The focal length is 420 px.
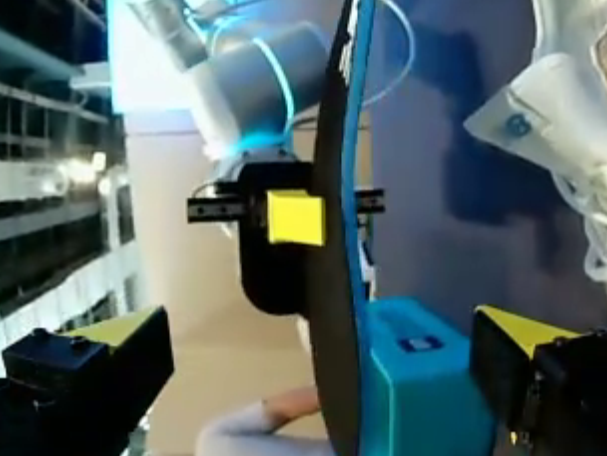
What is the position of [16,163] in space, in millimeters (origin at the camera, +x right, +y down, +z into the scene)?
(-3771, -674, 4582)

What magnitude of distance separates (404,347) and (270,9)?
2.08m

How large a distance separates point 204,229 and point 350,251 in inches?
95.76

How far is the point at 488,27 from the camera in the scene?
428 mm

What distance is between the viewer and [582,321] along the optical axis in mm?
312

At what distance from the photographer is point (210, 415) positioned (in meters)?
2.45

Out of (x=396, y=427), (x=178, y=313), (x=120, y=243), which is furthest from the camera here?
(x=120, y=243)

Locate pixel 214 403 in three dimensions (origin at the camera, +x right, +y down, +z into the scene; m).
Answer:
(-0.566, 1.136, 2.516)

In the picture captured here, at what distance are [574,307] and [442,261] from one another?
0.32 meters

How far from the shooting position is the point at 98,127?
6.47m

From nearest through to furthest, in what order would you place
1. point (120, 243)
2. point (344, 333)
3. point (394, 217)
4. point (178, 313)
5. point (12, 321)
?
point (344, 333) → point (394, 217) → point (178, 313) → point (12, 321) → point (120, 243)

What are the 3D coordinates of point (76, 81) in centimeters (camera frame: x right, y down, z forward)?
(-351.7, -209.4, 552.1)

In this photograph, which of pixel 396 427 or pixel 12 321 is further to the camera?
pixel 12 321

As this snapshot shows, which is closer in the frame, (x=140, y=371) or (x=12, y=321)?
(x=140, y=371)

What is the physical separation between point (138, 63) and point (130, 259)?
5.85 metres

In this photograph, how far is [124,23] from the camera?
1710 mm

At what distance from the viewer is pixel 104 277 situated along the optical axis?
675.6 centimetres

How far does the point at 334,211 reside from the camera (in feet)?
0.56

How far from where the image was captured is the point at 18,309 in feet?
14.80

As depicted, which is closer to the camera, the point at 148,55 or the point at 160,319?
the point at 160,319

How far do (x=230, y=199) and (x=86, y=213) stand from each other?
718.3cm

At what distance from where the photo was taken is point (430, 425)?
1.489 ft

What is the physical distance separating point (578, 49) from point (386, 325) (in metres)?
0.51
